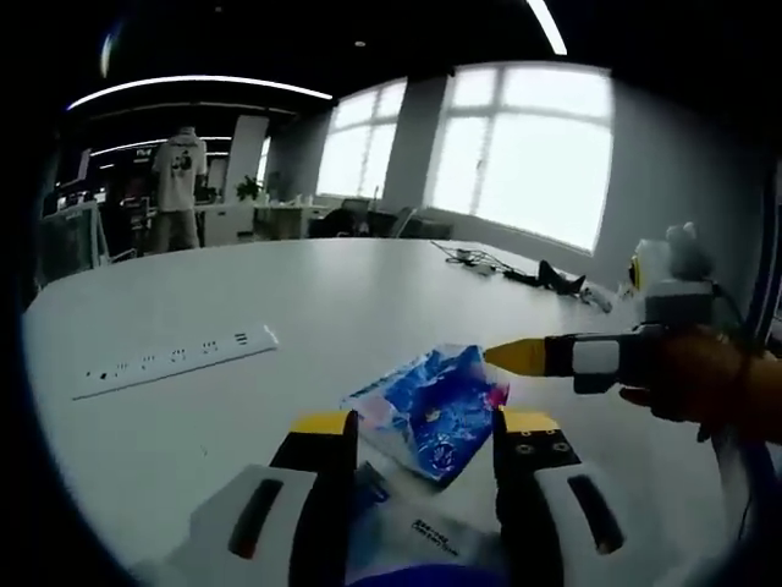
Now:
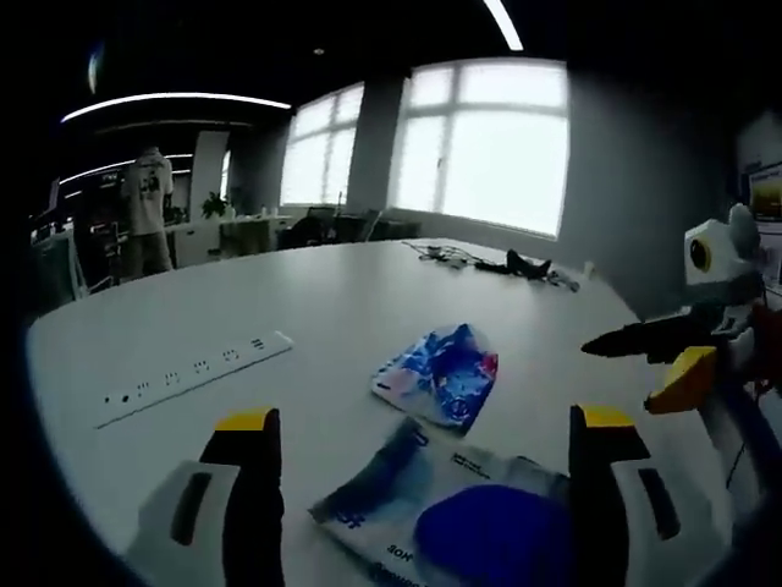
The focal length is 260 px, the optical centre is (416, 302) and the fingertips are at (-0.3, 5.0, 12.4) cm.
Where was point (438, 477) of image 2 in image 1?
[388, 545]
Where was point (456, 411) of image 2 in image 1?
[438, 460]
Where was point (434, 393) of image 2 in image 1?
[410, 437]
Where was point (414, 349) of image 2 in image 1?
[412, 367]
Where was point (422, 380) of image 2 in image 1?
[398, 419]
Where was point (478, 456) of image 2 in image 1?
[447, 527]
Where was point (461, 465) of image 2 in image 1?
[423, 534]
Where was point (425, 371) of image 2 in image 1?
[406, 407]
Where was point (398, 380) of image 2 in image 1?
[375, 411]
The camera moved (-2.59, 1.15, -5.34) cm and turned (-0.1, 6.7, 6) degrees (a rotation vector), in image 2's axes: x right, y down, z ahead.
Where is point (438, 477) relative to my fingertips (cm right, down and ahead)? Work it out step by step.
Same point in image 1: (388, 545)
Lens distortion: too large to triangulate
Depth by eye ≈ 14.3 cm
Right of the camera ≈ 1.4 cm
Down from the camera ≈ 11.6 cm
From the fingertips = (right, down, depth) − fingertips = (1.4, 11.6, 14.3) − (-0.3, 5.0, 12.4) = (1.7, 6.6, 1.9) cm
Between the fingers? no
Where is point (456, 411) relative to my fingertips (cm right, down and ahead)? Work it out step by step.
Same point in image 1: (438, 460)
Lens distortion: too large to triangulate
Depth by eye ≈ 20.8 cm
Right of the camera ≈ 3.4 cm
Down from the camera ≈ 9.4 cm
From the fingertips = (right, down, depth) − fingertips = (3.4, 9.4, 20.8) − (-0.3, 5.0, 12.4) = (3.7, 4.4, 8.4) cm
Between the fingers? no
